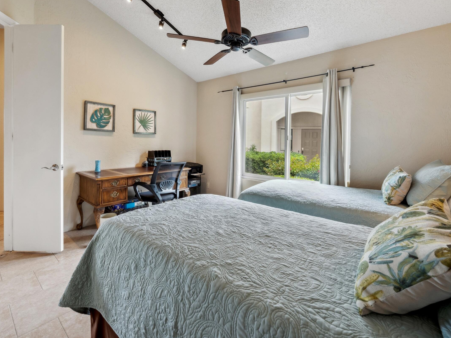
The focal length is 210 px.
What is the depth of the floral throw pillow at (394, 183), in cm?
200.7
